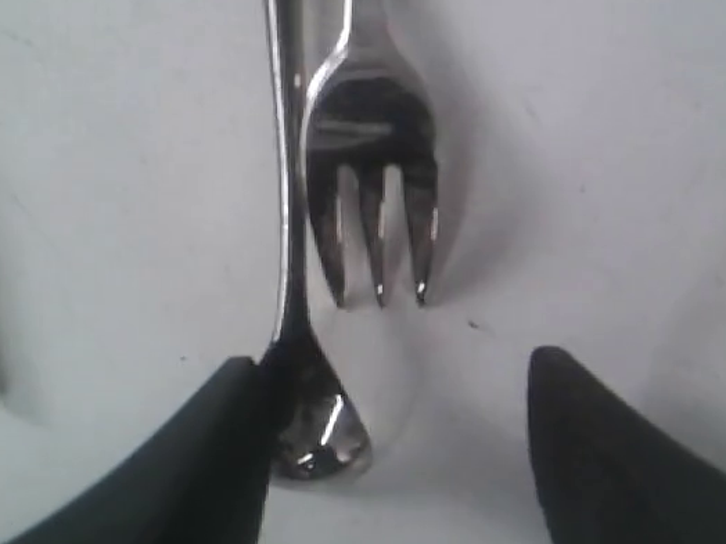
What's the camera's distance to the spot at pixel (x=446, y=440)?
14.8 cm.
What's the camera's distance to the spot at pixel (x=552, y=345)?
13.9 cm.
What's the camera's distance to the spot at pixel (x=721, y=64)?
12.5 cm.
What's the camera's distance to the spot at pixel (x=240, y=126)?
13.4 cm.
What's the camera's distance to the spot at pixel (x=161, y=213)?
14.1 cm.
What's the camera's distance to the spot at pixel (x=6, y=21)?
13.4 cm.
